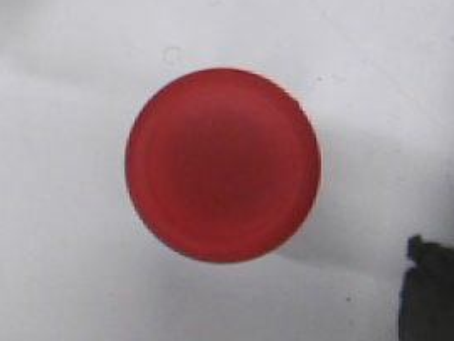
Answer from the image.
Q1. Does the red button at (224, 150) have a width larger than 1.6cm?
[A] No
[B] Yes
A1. B

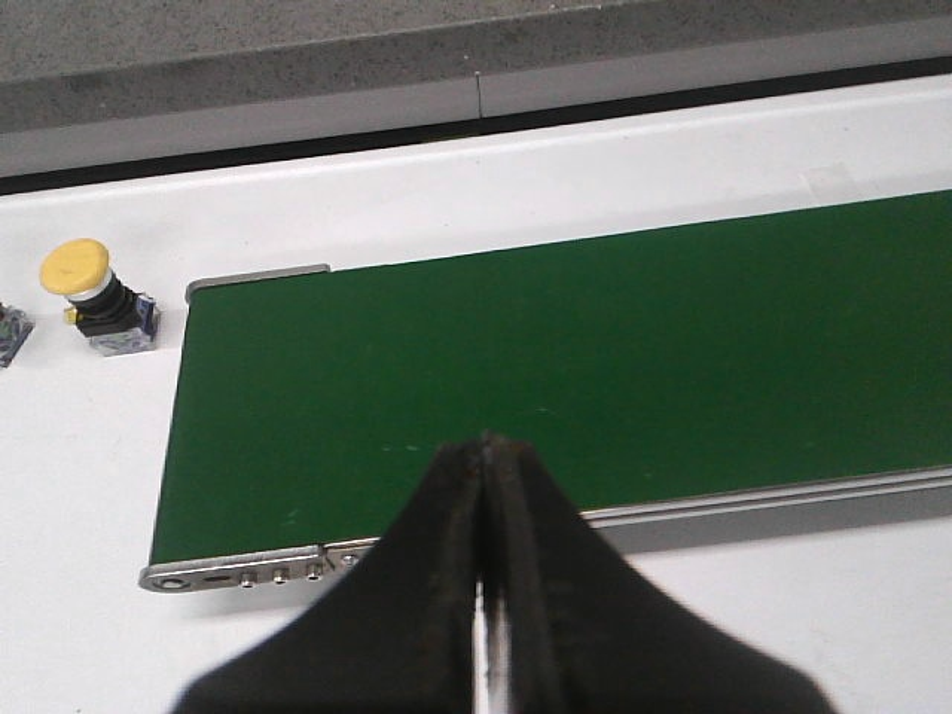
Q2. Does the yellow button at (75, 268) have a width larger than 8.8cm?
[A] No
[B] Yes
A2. A

